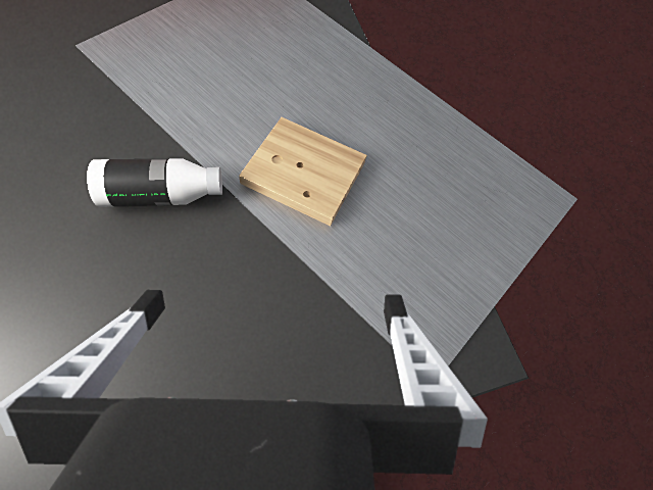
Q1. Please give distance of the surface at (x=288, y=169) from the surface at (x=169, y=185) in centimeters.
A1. 13

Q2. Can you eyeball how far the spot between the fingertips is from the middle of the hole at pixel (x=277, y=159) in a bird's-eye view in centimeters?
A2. 23

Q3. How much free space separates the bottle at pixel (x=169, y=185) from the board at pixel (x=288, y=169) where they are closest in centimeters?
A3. 2

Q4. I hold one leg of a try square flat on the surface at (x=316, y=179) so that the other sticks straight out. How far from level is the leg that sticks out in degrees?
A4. 90

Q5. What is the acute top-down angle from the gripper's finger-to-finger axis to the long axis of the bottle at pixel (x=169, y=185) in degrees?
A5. 7

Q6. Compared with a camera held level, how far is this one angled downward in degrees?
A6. 64

